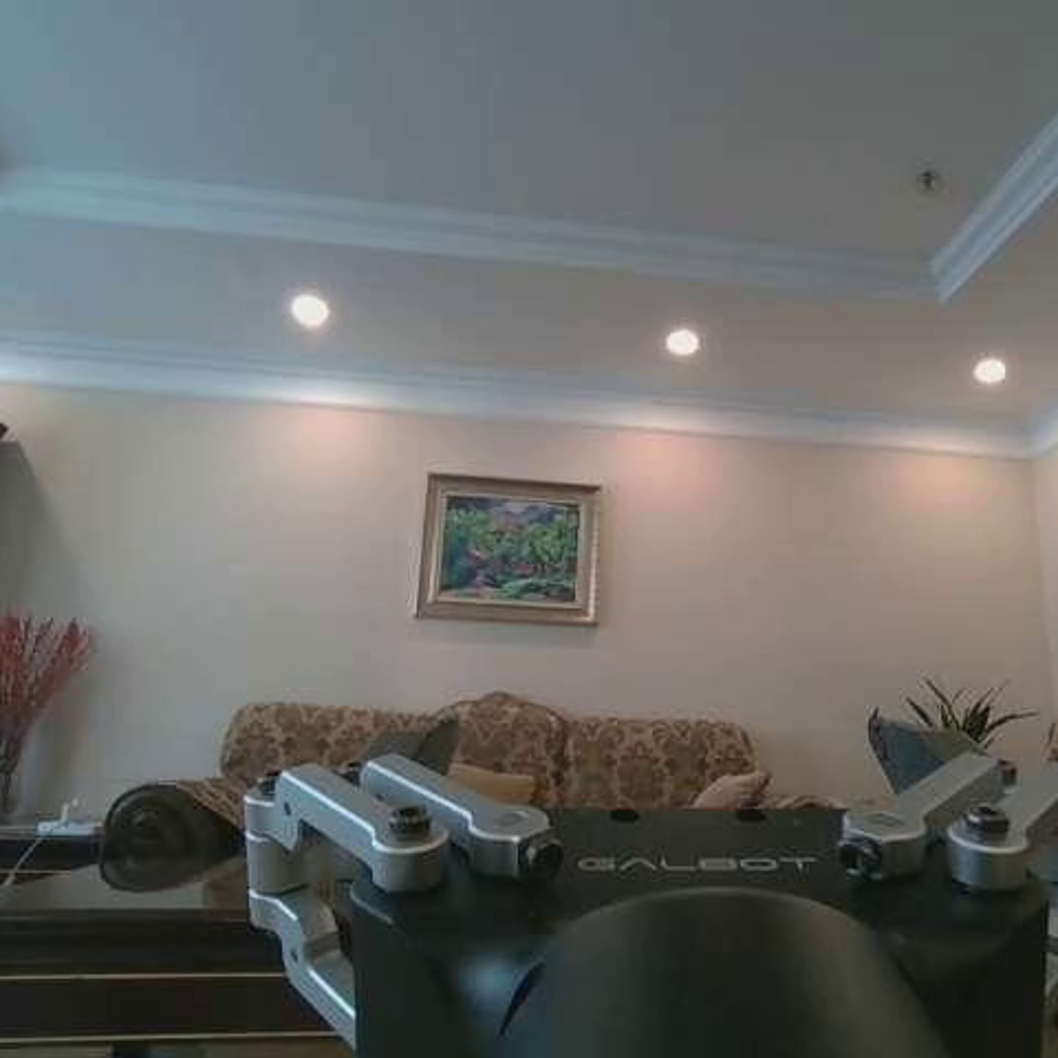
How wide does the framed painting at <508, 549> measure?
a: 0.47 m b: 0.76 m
b
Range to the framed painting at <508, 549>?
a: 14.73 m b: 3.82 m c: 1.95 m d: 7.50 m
b
